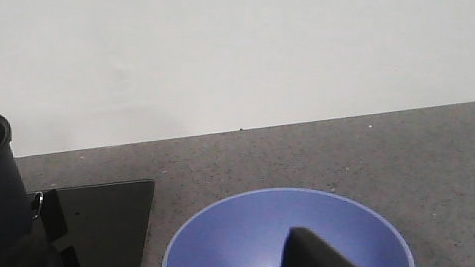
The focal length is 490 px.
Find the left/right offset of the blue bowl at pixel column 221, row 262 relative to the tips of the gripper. 0.042 m right
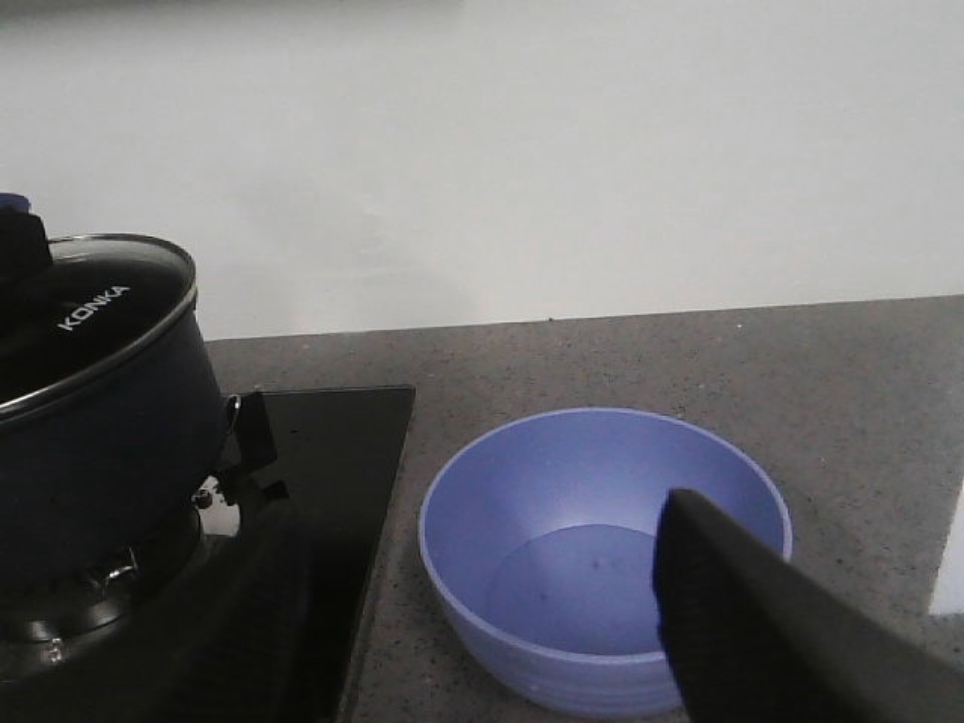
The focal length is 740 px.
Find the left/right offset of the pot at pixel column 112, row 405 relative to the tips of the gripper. 0.148 m left
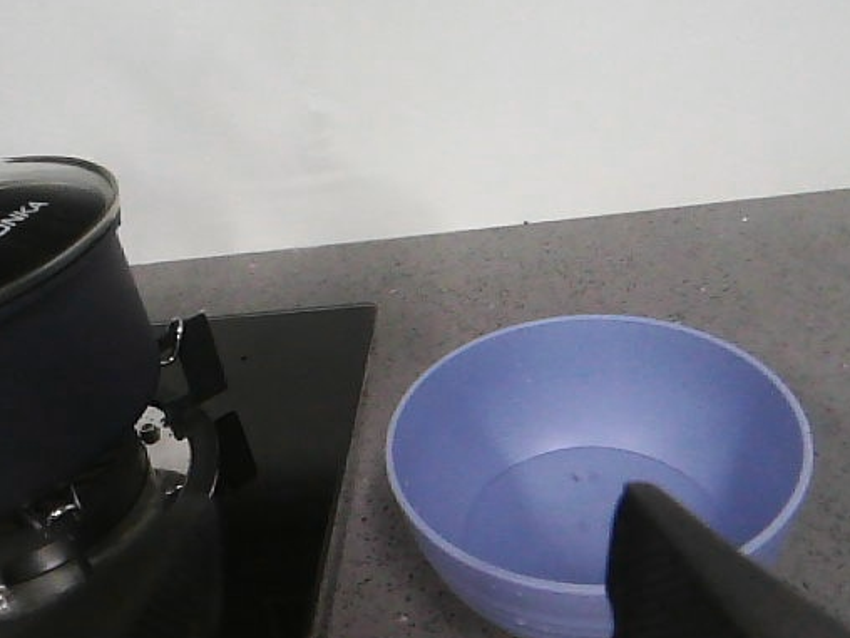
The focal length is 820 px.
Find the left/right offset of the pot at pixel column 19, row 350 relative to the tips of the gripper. 0.140 m left
